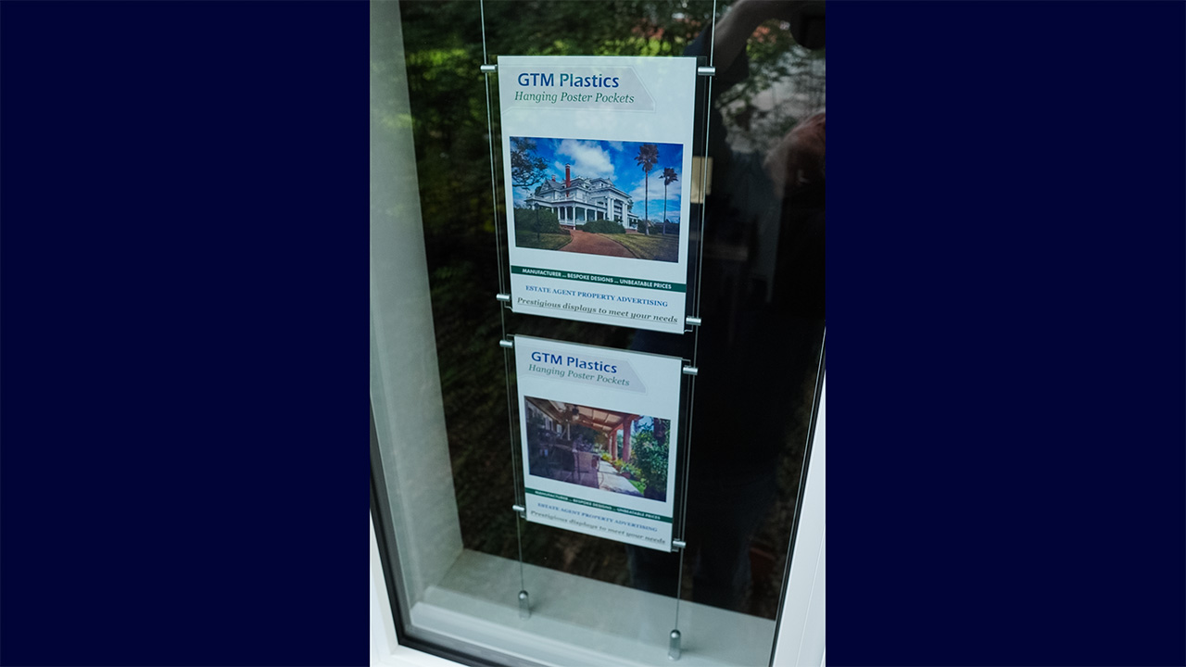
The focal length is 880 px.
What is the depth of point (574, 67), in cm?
93.2
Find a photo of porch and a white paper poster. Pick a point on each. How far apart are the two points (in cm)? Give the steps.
Photo of porch: at (597, 447), depth ≈ 108.4 cm
White paper poster: at (598, 186), depth ≈ 96.3 cm
Difference across the image ≈ 30.2 cm
Depth difference = 108.4 - 96.3 = 12.1 cm
Straight-line distance = sqrt(difference across the image^2 + depth difference^2) = sqrt(30.2^2 + 12.1^2) = 32.5 cm
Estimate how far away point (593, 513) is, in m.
1.12
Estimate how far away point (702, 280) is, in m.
0.98
